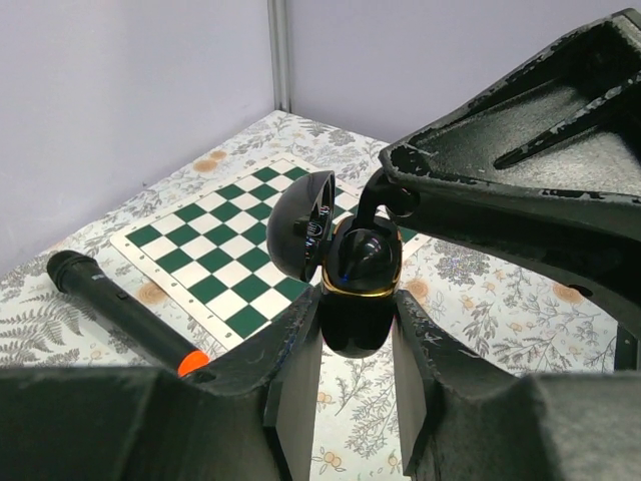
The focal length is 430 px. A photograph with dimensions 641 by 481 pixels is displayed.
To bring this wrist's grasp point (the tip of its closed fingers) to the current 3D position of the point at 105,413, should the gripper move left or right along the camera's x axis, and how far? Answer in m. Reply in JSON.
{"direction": "left", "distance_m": 0.029}

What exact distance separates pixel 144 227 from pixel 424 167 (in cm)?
58.5

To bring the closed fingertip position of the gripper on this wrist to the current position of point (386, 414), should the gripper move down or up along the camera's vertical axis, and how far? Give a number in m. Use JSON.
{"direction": "down", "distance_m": 0.153}

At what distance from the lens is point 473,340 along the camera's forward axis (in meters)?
0.49

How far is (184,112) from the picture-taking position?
0.74 meters

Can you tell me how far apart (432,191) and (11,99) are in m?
0.57

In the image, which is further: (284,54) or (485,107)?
(284,54)

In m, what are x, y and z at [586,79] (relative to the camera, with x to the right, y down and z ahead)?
(0.085, -0.052, 0.130)

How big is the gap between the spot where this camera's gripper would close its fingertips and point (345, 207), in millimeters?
537

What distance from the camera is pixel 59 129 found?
0.58 metres

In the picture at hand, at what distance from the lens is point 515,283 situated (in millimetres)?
553

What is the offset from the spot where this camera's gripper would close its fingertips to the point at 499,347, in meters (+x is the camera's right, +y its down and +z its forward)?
(0.195, 0.103, 0.330)

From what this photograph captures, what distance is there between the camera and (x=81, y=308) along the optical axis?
53.3 cm

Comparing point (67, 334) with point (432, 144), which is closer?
point (432, 144)

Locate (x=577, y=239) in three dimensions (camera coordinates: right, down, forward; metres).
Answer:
(0.087, 0.000, 0.137)

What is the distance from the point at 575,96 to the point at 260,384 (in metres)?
0.13

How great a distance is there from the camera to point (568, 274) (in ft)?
0.46

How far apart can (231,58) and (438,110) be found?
1.263ft

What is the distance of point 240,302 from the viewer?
0.54 meters

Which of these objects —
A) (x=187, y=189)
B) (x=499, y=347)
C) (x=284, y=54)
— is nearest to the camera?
(x=499, y=347)

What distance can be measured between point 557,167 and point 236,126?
80.5 centimetres

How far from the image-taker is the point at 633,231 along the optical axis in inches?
4.34

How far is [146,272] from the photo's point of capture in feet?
1.89

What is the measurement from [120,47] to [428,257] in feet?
1.67

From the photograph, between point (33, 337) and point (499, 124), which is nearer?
point (499, 124)

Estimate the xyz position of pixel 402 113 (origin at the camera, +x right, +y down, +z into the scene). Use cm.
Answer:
(15.9, -24.4, 82.1)

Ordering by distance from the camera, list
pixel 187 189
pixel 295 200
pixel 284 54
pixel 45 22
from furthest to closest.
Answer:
pixel 284 54 > pixel 187 189 > pixel 45 22 > pixel 295 200
